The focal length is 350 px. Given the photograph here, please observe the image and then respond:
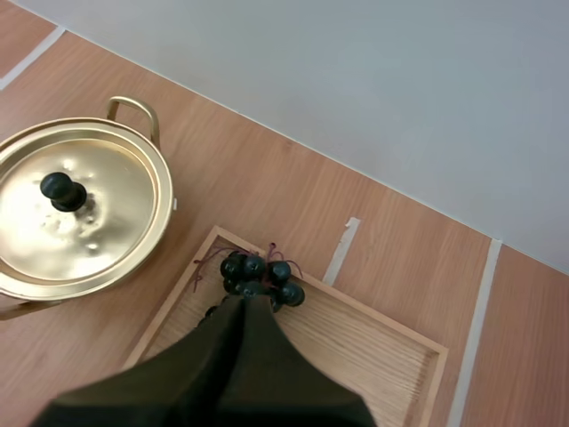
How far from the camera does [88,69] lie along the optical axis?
43.2cm

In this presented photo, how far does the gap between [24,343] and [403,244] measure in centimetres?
39.0

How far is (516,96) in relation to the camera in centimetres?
25.3

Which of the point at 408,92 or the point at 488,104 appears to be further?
the point at 408,92

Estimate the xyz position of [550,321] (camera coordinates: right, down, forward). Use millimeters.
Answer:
(292, 116, 377)

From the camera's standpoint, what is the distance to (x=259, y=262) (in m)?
0.315

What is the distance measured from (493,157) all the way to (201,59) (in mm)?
315

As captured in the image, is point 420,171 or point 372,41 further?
point 420,171

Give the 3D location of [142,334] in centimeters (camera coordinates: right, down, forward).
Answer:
(-13.8, 11.2, 32.7)

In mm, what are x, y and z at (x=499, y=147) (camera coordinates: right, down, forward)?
(185, -61, 298)

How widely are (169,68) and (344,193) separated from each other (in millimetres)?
263

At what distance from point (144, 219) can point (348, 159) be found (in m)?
0.238

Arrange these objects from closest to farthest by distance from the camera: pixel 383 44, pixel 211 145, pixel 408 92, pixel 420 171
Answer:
pixel 383 44 < pixel 408 92 < pixel 420 171 < pixel 211 145

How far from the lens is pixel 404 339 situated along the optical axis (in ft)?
1.126

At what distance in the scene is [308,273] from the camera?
0.368m

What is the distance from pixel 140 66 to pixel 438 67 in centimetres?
36.5

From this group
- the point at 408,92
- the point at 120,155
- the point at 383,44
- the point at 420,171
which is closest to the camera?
the point at 383,44

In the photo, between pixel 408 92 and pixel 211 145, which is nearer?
pixel 408 92

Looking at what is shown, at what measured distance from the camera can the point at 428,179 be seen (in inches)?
14.78

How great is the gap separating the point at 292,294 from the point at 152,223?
135mm

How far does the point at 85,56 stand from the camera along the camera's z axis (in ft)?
1.439

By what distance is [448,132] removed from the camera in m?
0.311

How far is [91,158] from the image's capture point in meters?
0.311
